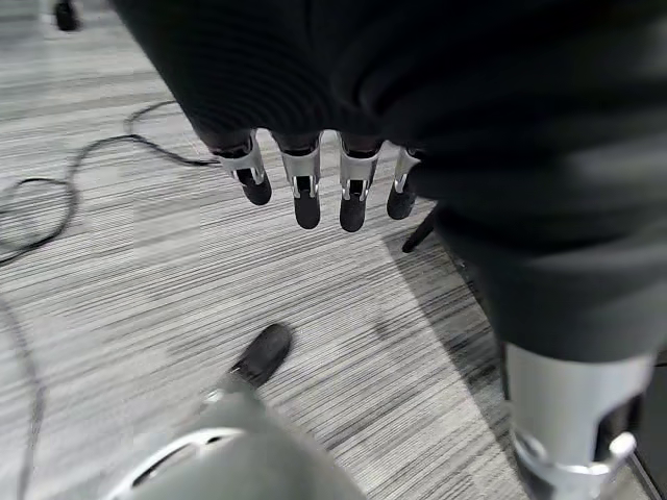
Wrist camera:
The z-distance from the camera to the spot at (376, 471) is 552 mm.
Seen from the camera, the spot at (137, 106) lies at a depth of 690 mm.
The distance separating the spot at (454, 300) and the spot at (137, 106) is roughly 810 mm.
